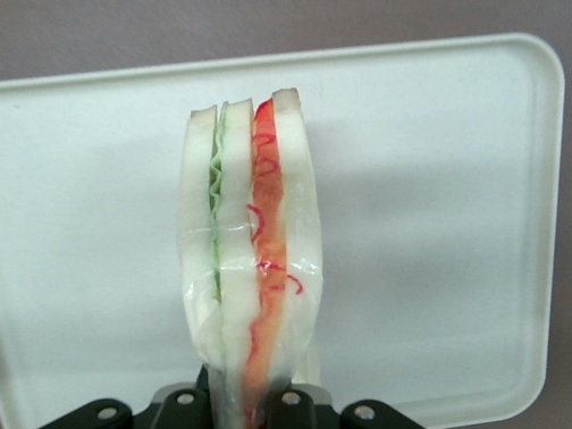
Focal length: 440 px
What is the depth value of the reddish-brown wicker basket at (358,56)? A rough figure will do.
I'd need a view that shows the reddish-brown wicker basket, and this one doesn't.
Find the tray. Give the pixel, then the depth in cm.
(439,229), 29 centimeters
